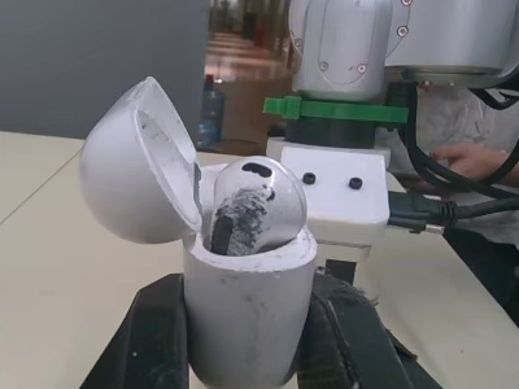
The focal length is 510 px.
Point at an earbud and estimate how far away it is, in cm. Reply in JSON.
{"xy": [260, 209], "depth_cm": 7.5}
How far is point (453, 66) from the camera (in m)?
0.225
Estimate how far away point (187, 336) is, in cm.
8.1
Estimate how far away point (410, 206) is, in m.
0.254
